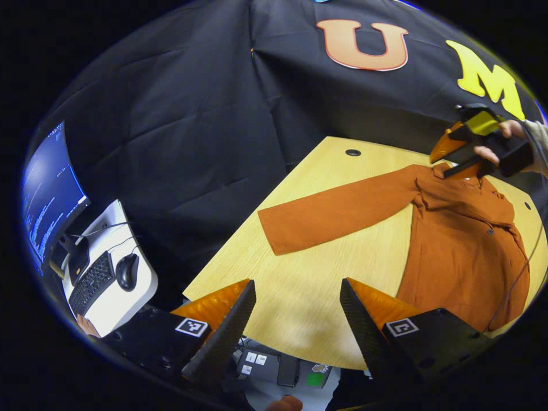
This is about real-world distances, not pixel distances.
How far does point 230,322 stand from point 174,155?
0.70 meters

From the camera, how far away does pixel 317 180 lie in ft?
1.50

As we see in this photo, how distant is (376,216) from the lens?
329mm

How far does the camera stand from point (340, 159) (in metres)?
0.53

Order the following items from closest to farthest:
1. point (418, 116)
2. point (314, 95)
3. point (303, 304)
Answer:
1. point (303, 304)
2. point (418, 116)
3. point (314, 95)

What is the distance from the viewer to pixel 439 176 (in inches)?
14.71

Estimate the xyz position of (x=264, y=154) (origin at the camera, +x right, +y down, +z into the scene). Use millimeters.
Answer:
(-48, -252, 777)

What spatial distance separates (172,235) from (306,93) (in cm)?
92.2

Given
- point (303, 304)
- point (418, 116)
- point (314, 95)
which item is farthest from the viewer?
point (314, 95)

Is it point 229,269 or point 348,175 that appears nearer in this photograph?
point 229,269

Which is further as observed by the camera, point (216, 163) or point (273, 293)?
point (216, 163)

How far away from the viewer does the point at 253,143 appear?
0.73 m

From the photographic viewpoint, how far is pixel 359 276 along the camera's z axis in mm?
242

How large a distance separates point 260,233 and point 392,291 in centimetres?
26.5

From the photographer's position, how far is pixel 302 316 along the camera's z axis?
21.1 cm

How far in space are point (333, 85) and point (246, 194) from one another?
25.40 inches

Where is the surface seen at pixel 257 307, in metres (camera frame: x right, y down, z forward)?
(-0.030, 0.172, 0.235)

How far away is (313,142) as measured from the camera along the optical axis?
73.5 centimetres

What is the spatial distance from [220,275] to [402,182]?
1.613 feet

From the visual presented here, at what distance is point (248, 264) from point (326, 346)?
0.20 metres

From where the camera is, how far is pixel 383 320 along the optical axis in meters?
0.07

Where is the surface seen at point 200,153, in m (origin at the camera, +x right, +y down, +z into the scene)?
(-0.295, -0.229, 0.656)

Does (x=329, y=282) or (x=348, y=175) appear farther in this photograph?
(x=348, y=175)
